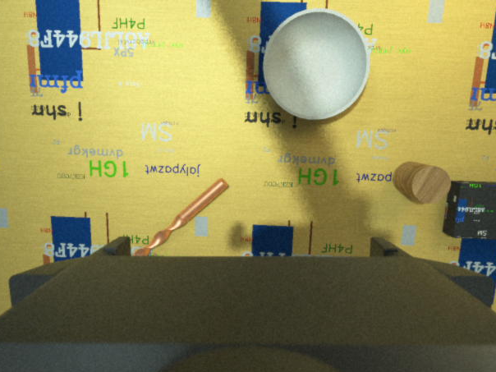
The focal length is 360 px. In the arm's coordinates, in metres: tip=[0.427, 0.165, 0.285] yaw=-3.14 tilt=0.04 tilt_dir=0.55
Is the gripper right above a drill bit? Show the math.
Drill bit: pixel (185, 215)
Where the gripper would land: (256, 182)
Gap right in the picture: about -0.075 m
Gap up in the picture: about -0.033 m
Picture right, in the arm's axes = (cos(yaw), sin(yaw)) = (cos(-3.14), sin(-3.14)) = (-1.000, -0.002)
Picture up, in the arm's axes = (-sin(yaw), cos(yaw)) = (0.002, -1.000)
Move = gap right * picture right + gap up * picture up = -0.075 * (-1.000, -0.002) + (-0.033) * (0.002, -1.000) = (0.075, 0.033) m
New position = tip + move = (0.427, 0.165) + (0.075, 0.033) = (0.502, 0.198) m
Distance to move = sqrt(0.075^2 + 0.033^2) = 0.082 m
Lined up (within 0.02 m)? 0.082 >= 0.02, so no
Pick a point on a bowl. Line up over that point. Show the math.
Bowl: pixel (316, 63)
Where the gripper would land: (256, 182)
Gap right in the picture: about 0.058 m
Gap up in the picture: about 0.119 m
Picture right, in the arm's axes = (cos(yaw), sin(yaw)) = (cos(-3.14), sin(-3.14)) = (-1.000, -0.002)
Picture up, in the arm's axes = (-sin(yaw), cos(yaw)) = (0.002, -1.000)
Move = gap right * picture right + gap up * picture up = 0.058 * (-1.000, -0.002) + 0.119 * (0.002, -1.000) = (-0.058, -0.119) m
New position = tip + move = (0.427, 0.165) + (-0.058, -0.119) = (0.369, 0.046) m
Distance to move = sqrt((-0.058)^2 + (-0.119)^2) = 0.132 m
Lined up already (within 0.02 m)? 0.132 >= 0.02, so no
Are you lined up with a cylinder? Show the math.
Cylinder: pixel (422, 181)
Where the gripper would land: (256, 182)
Gap right in the picture: about 0.150 m
Gap up in the picture: about 0.010 m
Picture right, in the arm's axes = (cos(yaw), sin(yaw)) = (cos(-3.14), sin(-3.14)) = (-1.000, -0.002)
Picture up, in the arm's axes = (-sin(yaw), cos(yaw)) = (0.002, -1.000)
Move = gap right * picture right + gap up * picture up = 0.150 * (-1.000, -0.002) + 0.010 * (0.002, -1.000) = (-0.150, -0.010) m
New position = tip + move = (0.427, 0.165) + (-0.150, -0.010) = (0.277, 0.155) m
Distance to move = sqrt((-0.150)^2 + (-0.010)^2) = 0.150 m
Lined up (within 0.02 m)? 0.150 >= 0.02, so no
